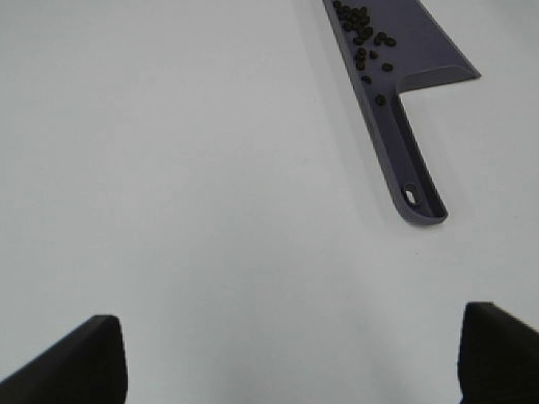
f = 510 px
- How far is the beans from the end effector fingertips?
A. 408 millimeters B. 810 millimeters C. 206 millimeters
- A
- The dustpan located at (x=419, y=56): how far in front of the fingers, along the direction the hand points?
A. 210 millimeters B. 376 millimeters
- B
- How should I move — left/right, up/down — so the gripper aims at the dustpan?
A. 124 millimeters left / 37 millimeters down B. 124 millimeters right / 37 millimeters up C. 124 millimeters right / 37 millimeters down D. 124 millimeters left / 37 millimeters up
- B
